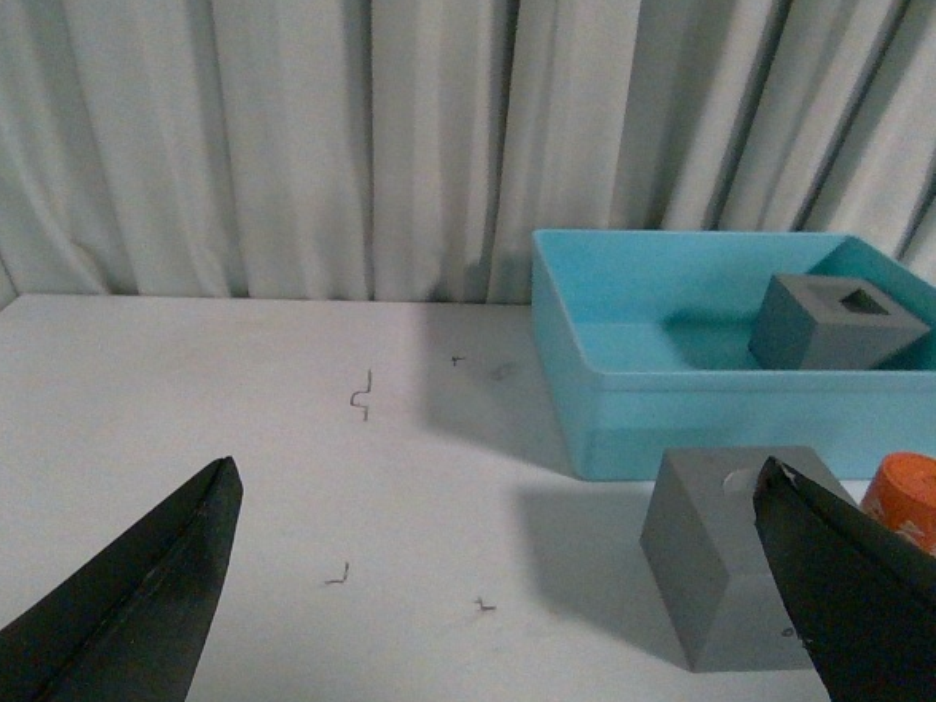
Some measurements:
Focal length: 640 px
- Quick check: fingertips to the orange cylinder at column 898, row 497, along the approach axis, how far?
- The axial distance from the jaws to the orange cylinder at column 898, row 497 is 17.5 cm.
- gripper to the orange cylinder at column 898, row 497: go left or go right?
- The lateral correction needed for the orange cylinder at column 898, row 497 is to the right.
